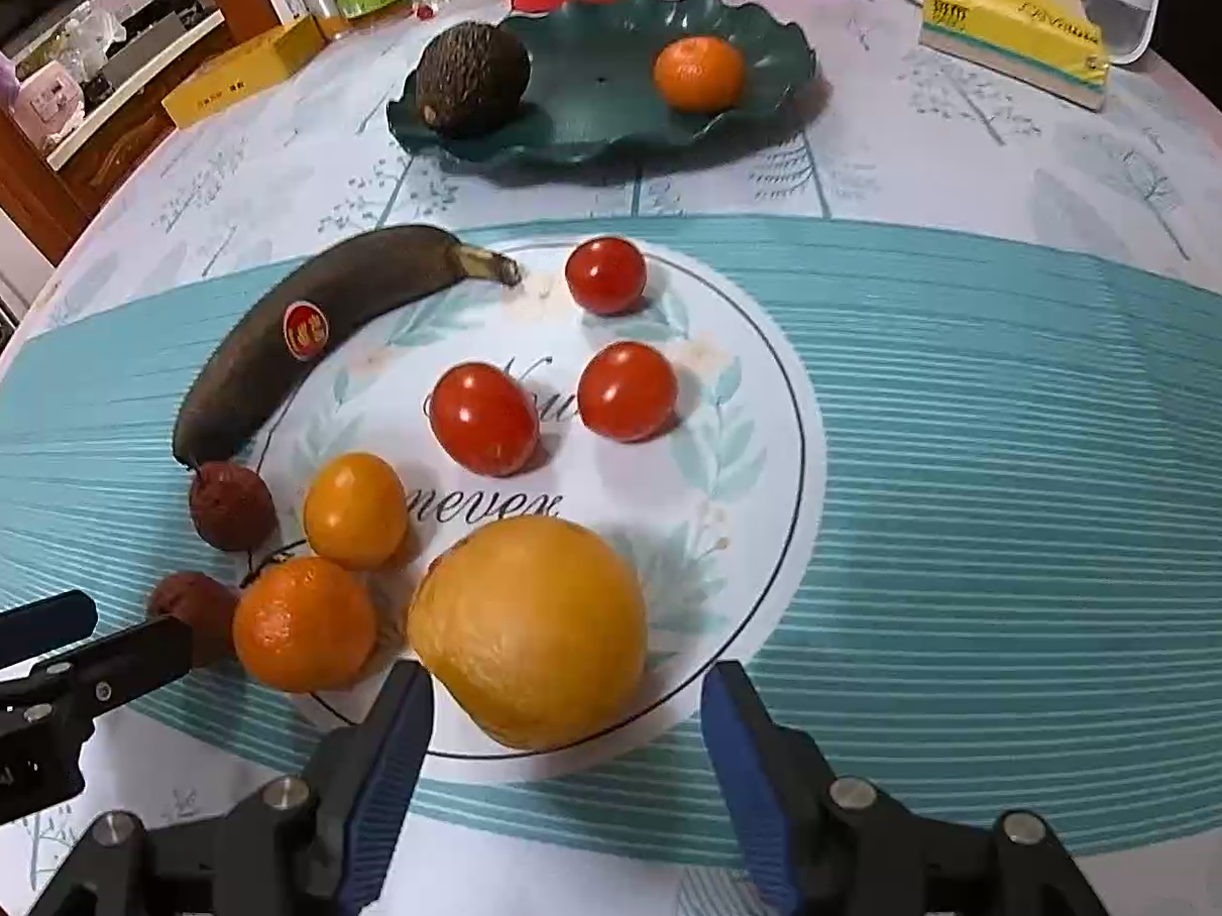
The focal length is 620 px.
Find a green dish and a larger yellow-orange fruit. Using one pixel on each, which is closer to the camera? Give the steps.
Green dish: pixel (594, 103), depth ≈ 27.8 cm
Larger yellow-orange fruit: pixel (527, 617), depth ≈ 11.9 cm
Depths: 11.9 < 27.8
Closer: larger yellow-orange fruit
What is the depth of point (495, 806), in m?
0.146
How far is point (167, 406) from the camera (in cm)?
25.4
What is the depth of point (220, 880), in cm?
5.7
